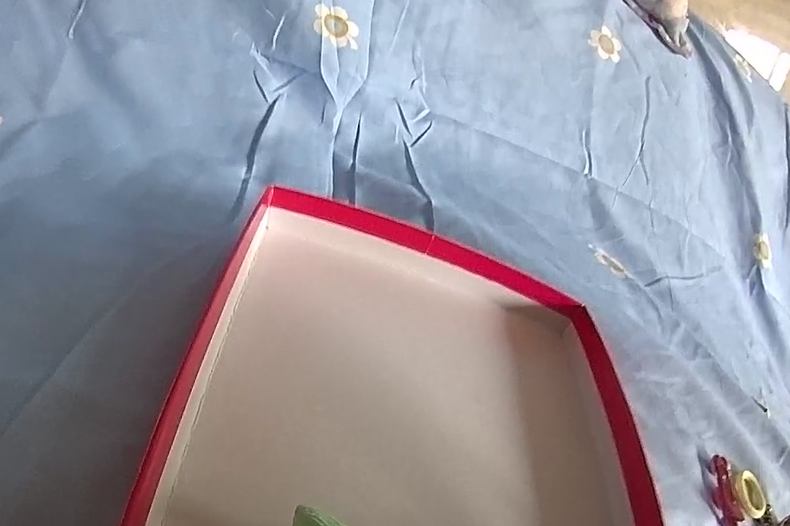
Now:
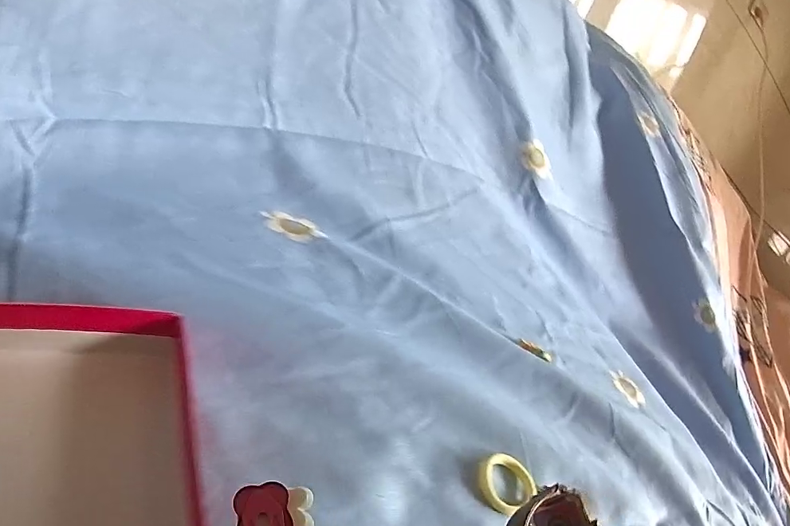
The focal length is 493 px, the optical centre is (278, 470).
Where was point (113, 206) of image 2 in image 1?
[487, 202]
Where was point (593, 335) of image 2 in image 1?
[787, 410]
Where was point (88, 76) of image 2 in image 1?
[456, 83]
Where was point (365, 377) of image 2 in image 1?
[679, 391]
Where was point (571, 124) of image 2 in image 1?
[786, 223]
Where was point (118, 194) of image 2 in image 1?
[487, 193]
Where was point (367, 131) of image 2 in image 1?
[653, 197]
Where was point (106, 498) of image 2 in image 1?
[556, 419]
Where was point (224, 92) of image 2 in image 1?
[557, 133]
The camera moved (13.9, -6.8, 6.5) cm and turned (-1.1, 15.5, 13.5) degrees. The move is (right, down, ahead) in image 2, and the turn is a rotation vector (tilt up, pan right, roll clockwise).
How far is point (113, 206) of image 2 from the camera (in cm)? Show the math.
In image 1: (487, 202)
Lens distortion: too large to triangulate
Estimated depth ≈ 30.0 cm
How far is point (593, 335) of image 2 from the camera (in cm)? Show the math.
In image 1: (787, 410)
Lens distortion: too large to triangulate
Estimated depth ≈ 41.8 cm
